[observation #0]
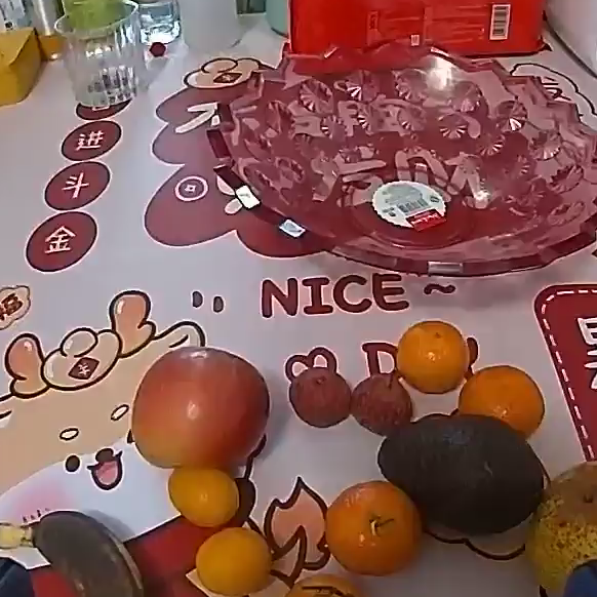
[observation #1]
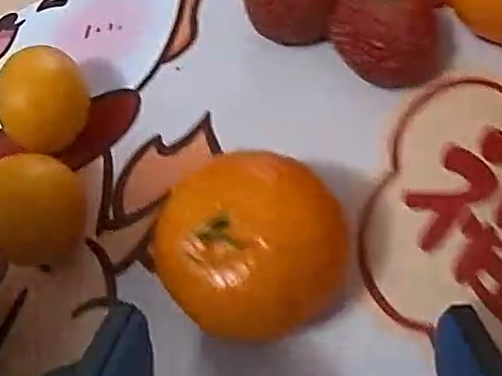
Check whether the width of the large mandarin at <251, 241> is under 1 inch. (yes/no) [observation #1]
No
